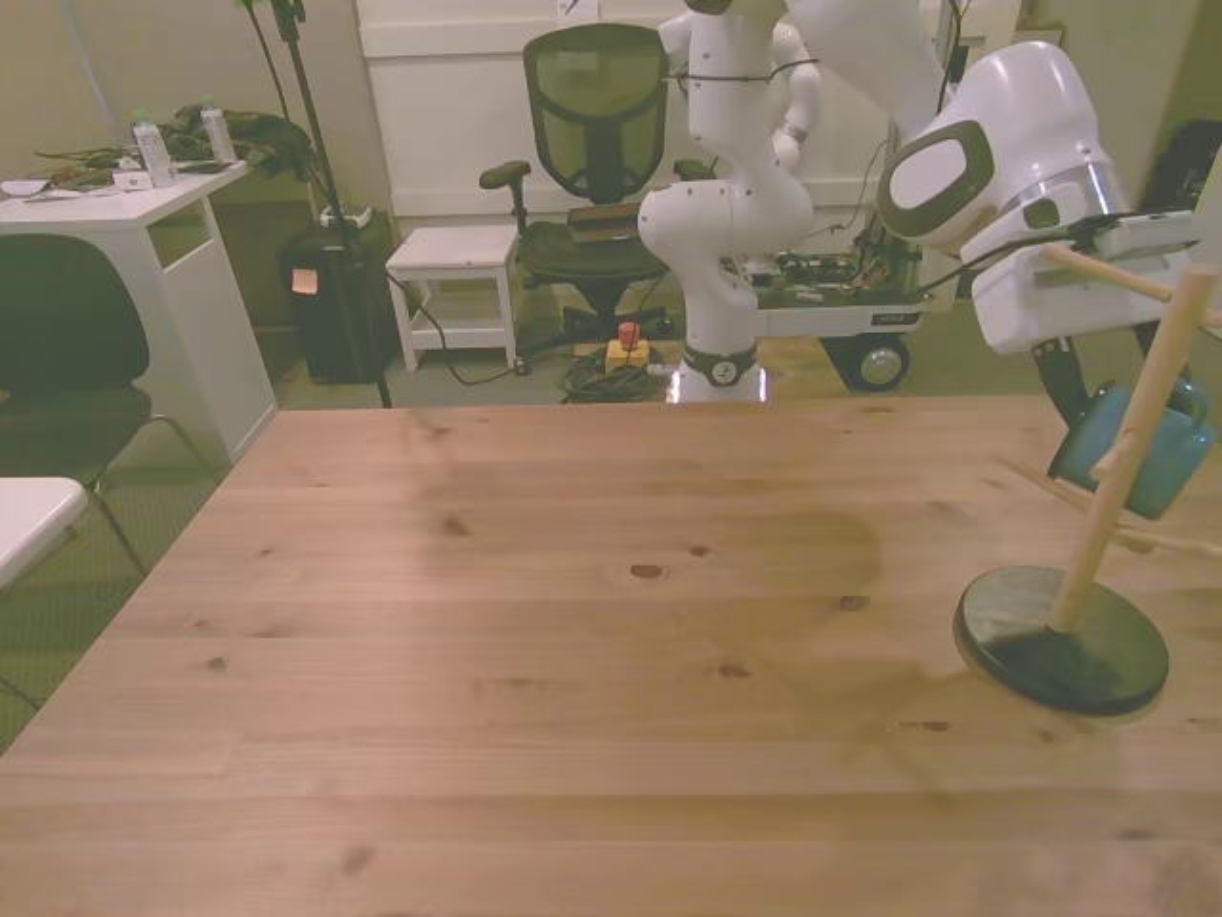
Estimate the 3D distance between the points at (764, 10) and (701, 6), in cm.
8.1
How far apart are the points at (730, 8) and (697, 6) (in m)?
0.038
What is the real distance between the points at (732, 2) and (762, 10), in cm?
4.8
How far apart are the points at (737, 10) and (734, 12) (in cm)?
0.6
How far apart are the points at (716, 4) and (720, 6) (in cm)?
0.6
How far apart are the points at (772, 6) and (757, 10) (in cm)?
1.8
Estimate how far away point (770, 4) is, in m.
0.862
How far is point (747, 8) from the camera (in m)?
0.862
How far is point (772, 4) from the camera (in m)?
0.863
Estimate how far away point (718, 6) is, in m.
0.846
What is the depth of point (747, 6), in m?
0.858
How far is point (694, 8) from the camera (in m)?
0.859
